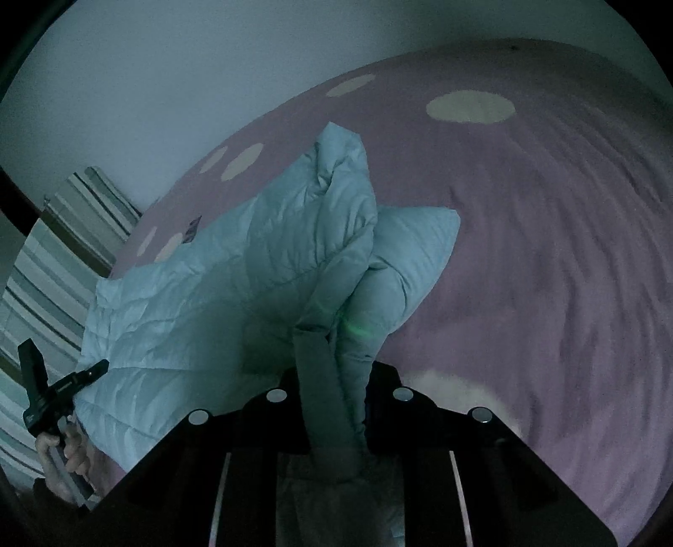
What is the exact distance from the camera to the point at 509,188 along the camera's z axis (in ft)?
0.482

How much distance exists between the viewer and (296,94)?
1.813 feet

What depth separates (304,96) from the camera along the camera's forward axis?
1.657 ft

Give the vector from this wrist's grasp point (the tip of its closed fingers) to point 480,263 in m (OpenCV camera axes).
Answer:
(0.081, -0.050, 0.005)

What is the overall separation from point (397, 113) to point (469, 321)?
27.4 cm

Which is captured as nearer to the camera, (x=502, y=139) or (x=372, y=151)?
(x=502, y=139)

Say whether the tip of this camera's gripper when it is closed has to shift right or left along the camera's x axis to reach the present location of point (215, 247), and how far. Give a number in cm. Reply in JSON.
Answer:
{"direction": "left", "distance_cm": 11.3}

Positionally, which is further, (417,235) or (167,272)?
(167,272)

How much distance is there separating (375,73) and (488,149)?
0.395 m

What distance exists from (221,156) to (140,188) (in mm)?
615

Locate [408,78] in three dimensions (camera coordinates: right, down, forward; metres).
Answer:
(0.119, -0.351, 0.321)

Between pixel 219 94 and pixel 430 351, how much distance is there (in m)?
0.816

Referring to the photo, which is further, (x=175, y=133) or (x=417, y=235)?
(x=175, y=133)

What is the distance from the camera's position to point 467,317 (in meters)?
0.124

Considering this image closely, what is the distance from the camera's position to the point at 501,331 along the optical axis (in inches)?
4.37

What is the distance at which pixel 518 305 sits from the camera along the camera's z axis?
11.2 centimetres

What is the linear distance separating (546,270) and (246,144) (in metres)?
0.586

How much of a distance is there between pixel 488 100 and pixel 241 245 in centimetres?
31.7

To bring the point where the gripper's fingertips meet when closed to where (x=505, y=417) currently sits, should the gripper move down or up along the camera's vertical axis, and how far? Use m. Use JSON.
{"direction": "down", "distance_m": 0.024}

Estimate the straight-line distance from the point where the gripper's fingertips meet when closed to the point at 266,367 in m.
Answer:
0.048

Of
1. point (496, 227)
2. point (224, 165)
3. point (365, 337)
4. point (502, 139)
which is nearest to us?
point (365, 337)

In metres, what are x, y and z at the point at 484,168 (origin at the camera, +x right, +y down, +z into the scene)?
(0.115, -0.093, 0.165)

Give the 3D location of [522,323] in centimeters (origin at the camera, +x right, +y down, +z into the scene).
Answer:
(9.4, 1.9, 10.7)

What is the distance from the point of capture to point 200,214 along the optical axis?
1.330ft

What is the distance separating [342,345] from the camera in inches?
4.26

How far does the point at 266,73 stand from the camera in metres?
0.495

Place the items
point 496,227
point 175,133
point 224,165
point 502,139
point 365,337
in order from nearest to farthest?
point 365,337 < point 496,227 < point 502,139 < point 224,165 < point 175,133
